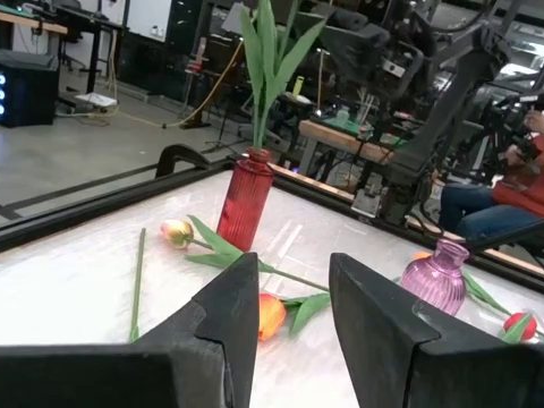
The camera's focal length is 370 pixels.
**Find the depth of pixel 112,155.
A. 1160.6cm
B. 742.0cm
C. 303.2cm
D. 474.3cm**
C.

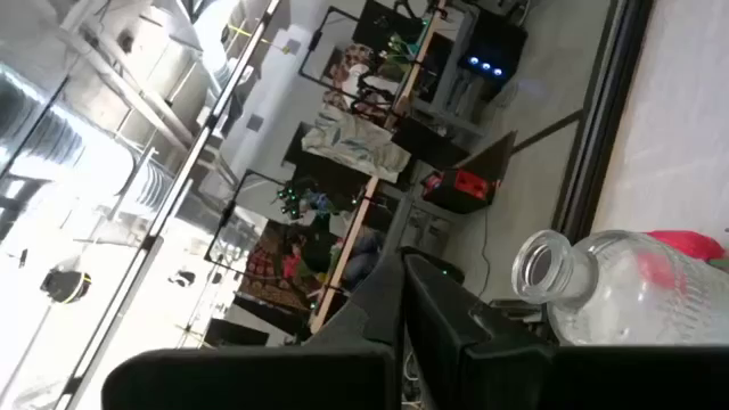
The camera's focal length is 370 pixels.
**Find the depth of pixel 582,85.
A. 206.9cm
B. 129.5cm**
A.

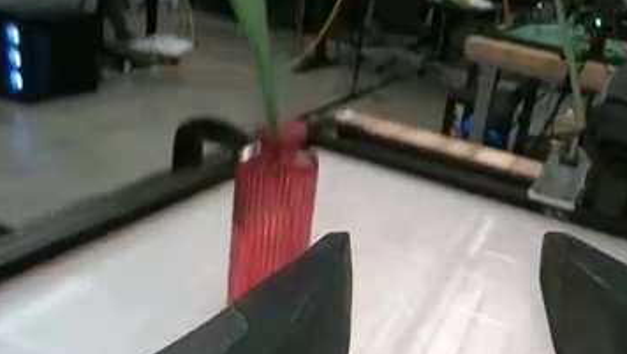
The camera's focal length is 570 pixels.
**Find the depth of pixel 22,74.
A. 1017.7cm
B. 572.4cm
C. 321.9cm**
C.

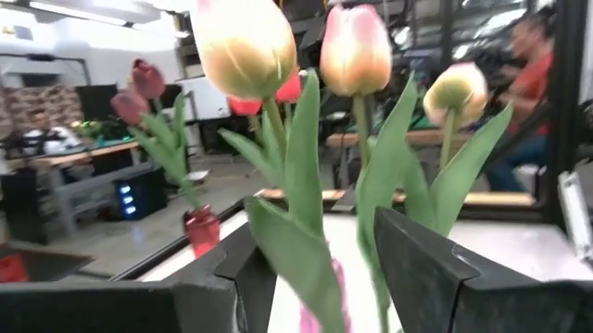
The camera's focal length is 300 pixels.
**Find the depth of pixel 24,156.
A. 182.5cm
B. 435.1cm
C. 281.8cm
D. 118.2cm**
C.

